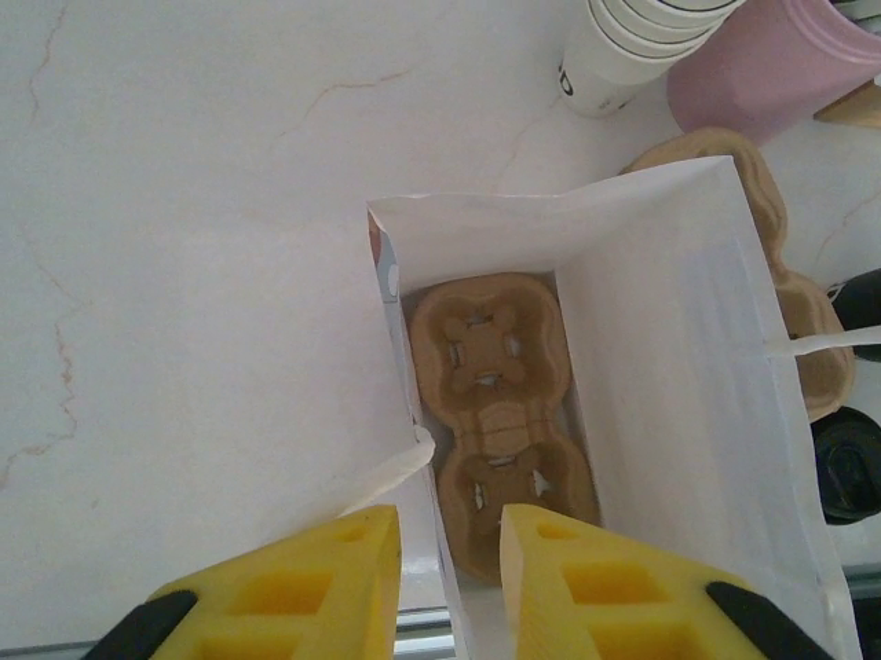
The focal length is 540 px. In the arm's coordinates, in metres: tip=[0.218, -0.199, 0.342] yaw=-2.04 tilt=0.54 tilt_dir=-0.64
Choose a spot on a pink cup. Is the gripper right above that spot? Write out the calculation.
Pink cup: at (781, 58)
Where the gripper would land: (405, 411)
Offset right in the picture ≈ 0.231 m
Offset up in the picture ≈ 0.221 m
Picture right, in the arm's axes = (cos(yaw), sin(yaw)) = (cos(-2.04), sin(-2.04)) = (-0.452, -0.892)
Picture up, in the arm's axes = (-sin(yaw), cos(yaw)) = (0.892, -0.452)
Move = offset right * picture right + offset up * picture up = 0.231 * (-0.452, -0.892) + 0.221 * (0.892, -0.452) = (0.093, -0.306) m
Goal = tip + move = (0.218, -0.199) + (0.093, -0.306) = (0.311, -0.505) m
Distance to move = sqrt(0.093^2 + (-0.306)^2) = 0.320 m
Lined up (within 0.02 m)? 0.320 >= 0.02, so no
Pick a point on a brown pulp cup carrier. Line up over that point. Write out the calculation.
Brown pulp cup carrier: at (808, 315)
Where the gripper would land: (405, 411)
Offset right in the picture ≈ 0.275 m
Offset up in the picture ≈ 0.065 m
Picture right, in the arm's axes = (cos(yaw), sin(yaw)) = (cos(-2.04), sin(-2.04)) = (-0.452, -0.892)
Picture up, in the arm's axes = (-sin(yaw), cos(yaw)) = (0.892, -0.452)
Move = offset right * picture right + offset up * picture up = 0.275 * (-0.452, -0.892) + 0.065 * (0.892, -0.452) = (-0.066, -0.275) m
Goal = tip + move = (0.218, -0.199) + (-0.066, -0.275) = (0.152, -0.474) m
Distance to move = sqrt((-0.066)^2 + (-0.275)^2) = 0.283 m
Already lined up (within 0.02 m)? 0.283 >= 0.02, so no
